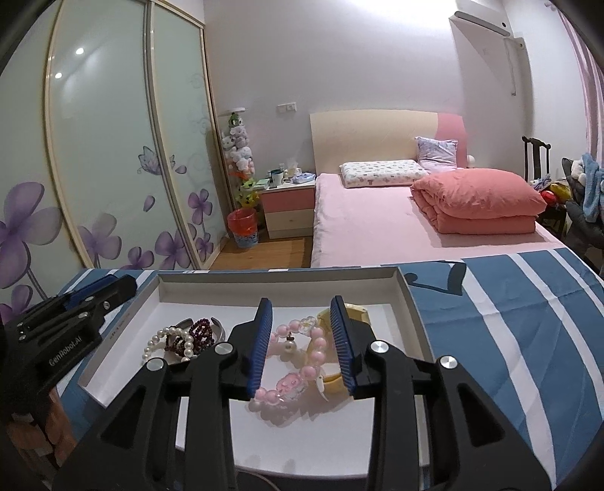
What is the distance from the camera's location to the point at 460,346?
171mm

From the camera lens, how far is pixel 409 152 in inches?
70.95

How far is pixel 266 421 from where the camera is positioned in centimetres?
14.3

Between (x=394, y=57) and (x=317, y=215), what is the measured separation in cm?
169.6

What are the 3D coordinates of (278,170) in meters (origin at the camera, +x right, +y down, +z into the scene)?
(-0.206, -0.659, 1.992)

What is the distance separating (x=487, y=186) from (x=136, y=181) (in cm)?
182.9

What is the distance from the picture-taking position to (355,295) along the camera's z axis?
25.6 cm

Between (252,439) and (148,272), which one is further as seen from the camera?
(148,272)

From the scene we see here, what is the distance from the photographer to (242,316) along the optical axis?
0.254 m

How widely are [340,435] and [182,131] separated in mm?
1868

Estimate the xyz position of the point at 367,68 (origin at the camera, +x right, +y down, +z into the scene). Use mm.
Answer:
(578, -1560, 1562)

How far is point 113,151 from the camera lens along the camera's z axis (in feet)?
2.747

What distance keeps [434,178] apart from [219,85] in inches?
78.79

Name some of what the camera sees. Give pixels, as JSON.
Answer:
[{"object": "pink bead bracelet", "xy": [302, 362]}, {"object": "pale yellow watch", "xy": [360, 314]}, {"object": "silver bangle", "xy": [219, 328]}]

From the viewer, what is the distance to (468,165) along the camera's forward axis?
5.657 feet

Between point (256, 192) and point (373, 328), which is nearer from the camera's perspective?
point (373, 328)

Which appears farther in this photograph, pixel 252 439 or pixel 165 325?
pixel 165 325

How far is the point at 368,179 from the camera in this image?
5.155 ft
